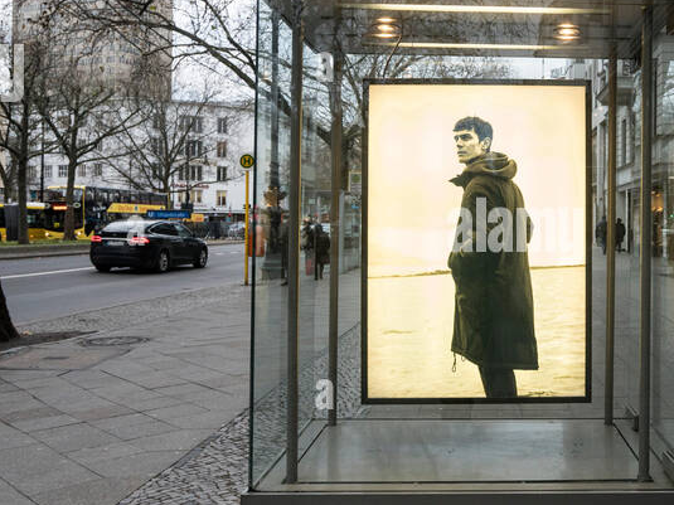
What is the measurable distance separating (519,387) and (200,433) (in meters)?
3.48

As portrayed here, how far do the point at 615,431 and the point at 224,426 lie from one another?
158 inches

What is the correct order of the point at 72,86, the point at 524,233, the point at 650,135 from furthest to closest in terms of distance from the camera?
the point at 72,86, the point at 524,233, the point at 650,135

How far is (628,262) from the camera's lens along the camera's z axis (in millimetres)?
3240

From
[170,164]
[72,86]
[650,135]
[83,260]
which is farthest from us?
[170,164]

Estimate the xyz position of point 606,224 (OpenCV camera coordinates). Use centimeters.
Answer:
(127, -13, 353)

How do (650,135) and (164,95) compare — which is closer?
(650,135)

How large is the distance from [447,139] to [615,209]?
0.88 metres

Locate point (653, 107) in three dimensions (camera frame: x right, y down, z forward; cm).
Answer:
(127, -59, 298)

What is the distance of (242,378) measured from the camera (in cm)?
871

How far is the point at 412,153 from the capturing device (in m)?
3.83

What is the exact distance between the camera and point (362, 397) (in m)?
3.87

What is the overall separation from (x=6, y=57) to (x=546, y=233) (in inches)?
1590

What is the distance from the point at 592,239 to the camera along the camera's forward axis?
368 cm

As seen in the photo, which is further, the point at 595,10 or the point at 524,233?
the point at 524,233

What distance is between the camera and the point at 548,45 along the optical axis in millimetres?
3570

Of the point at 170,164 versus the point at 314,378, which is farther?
the point at 170,164

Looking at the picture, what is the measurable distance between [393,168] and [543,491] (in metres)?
1.82

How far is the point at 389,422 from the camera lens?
145 inches

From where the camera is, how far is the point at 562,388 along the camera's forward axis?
365 centimetres

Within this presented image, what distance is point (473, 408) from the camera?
3780 millimetres

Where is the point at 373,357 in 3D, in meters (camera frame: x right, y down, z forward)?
(0.19, 0.51, 3.85)

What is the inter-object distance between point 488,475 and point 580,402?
1.08 meters
